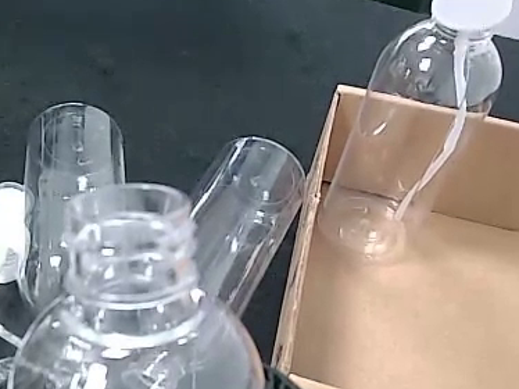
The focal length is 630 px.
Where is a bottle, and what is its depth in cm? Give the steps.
Pixel: (443, 63)
Endpoints: (377, 66), (476, 125)
Size in pixels = √((476 - 377)² + (125 - 66)²) = 115 px
Real size ≈ 4.4 cm
Depth = focal length × real size / size in pixels = 630 × 4.4 / 115 = 24.1 cm
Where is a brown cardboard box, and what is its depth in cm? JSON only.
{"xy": [464, 361], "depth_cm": 27.2}
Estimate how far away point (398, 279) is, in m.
0.298
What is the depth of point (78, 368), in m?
0.128
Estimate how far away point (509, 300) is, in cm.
29.2
